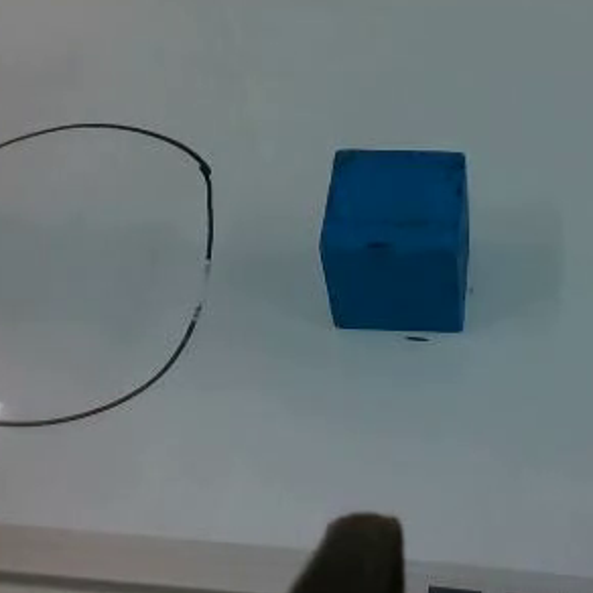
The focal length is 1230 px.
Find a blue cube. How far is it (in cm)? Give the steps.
Pixel: (397, 228)
Edges: (394, 151), (394, 330)
Size in pixels = 330 - 151 = 179 px
True size ~ 6.6 cm
Depth = focal length * true size / size in pixels = 1230 * 6.6 / 179 = 45.4 cm
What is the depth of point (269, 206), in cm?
51.0
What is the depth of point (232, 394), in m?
0.45
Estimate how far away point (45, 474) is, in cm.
43.5
